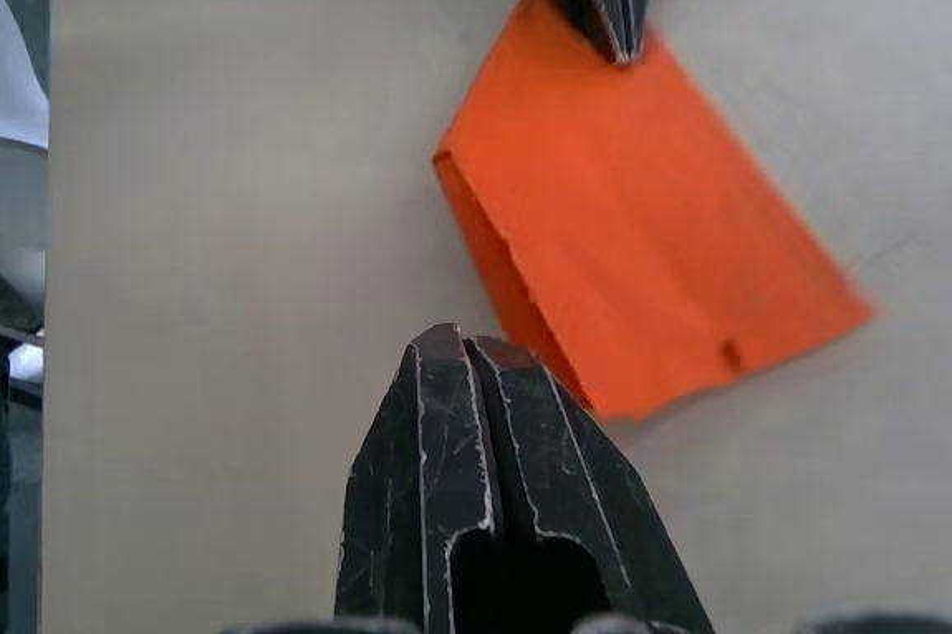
gripper aperture needed for the orange sheet? Say it as you would aloud.
Ten centimetres

From the camera, how far is the orange sheet? Say it as you would aloud.
Fifteen centimetres

